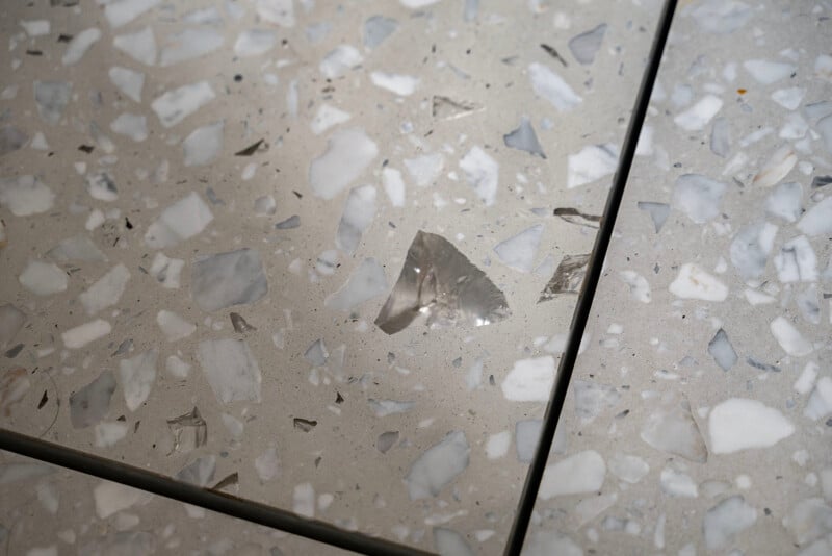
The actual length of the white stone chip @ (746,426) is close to 2.1 cm.
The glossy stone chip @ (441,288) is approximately 3.0 cm in width.
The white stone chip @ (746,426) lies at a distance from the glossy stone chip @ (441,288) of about 8.6 cm.
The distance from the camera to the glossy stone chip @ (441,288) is 30.3 cm.
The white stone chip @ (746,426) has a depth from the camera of 29.0 cm.
